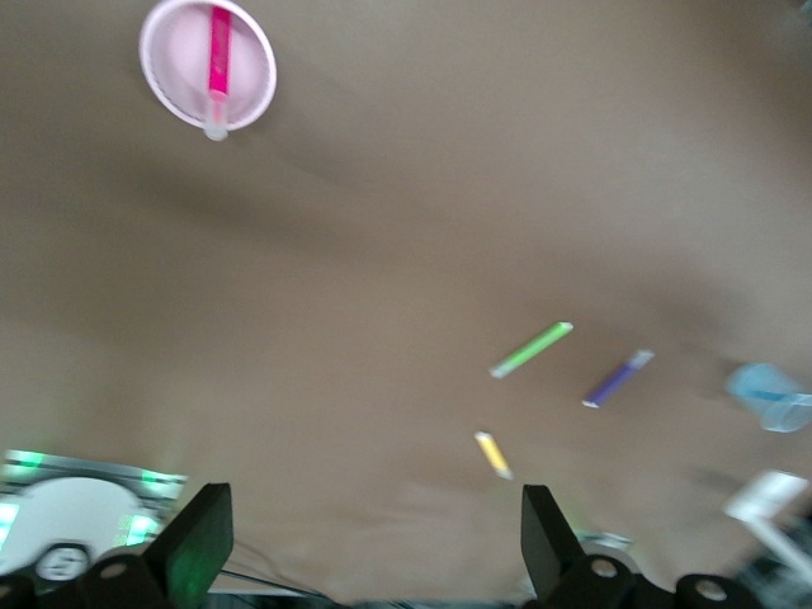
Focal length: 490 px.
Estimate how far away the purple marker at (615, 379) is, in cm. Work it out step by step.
Real span ~ 13.7 cm
Endpoints: (587, 406), (648, 350)
Span in pixels = sqrt((648 - 587)**2 + (406 - 350)**2) = 83 px
Depth = focal length * real span / span in pixels = 490 * 13.7 / 83 = 80.9 cm
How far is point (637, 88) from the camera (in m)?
0.56
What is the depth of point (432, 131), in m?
0.52
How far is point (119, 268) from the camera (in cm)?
51.2
